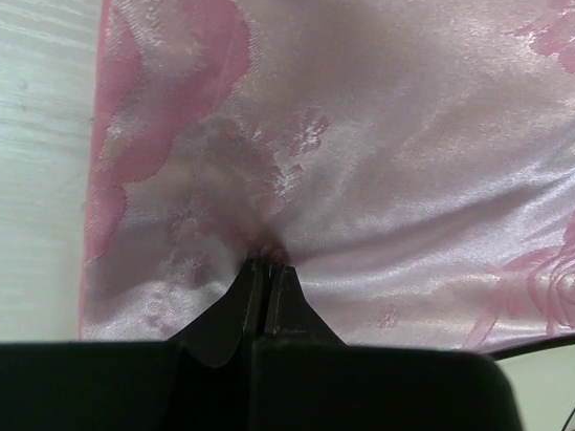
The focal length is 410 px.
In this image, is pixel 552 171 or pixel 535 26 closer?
pixel 535 26

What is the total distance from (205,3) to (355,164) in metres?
0.063

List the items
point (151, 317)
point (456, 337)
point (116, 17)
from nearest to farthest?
1. point (116, 17)
2. point (151, 317)
3. point (456, 337)

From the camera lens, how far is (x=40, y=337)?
14.8cm

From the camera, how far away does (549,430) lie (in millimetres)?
313

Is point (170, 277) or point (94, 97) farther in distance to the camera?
point (170, 277)

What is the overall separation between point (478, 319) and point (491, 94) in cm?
10.8

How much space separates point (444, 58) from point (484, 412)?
111 millimetres

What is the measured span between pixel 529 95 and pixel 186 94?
0.107m

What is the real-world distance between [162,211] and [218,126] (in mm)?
31

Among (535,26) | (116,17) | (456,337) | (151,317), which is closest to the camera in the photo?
(116,17)

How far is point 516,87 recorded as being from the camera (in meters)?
0.130

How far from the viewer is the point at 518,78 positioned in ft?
0.421

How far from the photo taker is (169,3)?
0.093 m

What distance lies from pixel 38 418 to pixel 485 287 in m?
0.187

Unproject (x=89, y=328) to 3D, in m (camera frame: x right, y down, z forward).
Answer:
(-0.070, 0.040, 0.142)

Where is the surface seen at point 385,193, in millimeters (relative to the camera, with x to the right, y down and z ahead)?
(33, -7, 140)

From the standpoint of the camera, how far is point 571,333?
210 mm

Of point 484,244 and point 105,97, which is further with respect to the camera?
point 484,244

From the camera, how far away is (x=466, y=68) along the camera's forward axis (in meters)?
0.123

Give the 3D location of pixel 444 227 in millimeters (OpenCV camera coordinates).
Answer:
(60, 4, 156)

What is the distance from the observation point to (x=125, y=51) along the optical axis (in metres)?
0.097

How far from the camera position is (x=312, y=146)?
123mm
